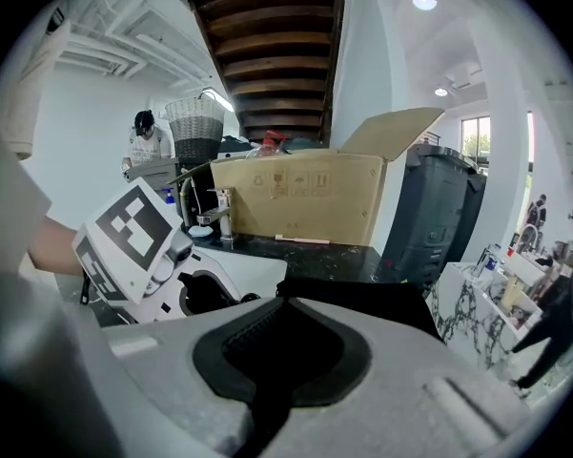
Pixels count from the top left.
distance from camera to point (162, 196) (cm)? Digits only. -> 63.3
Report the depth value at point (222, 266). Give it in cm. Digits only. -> 43.1
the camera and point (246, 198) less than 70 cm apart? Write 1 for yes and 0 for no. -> 1
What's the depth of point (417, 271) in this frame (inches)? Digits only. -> 28.5
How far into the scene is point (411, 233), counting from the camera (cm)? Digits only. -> 67.1
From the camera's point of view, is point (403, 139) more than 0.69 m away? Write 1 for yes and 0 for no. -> 0
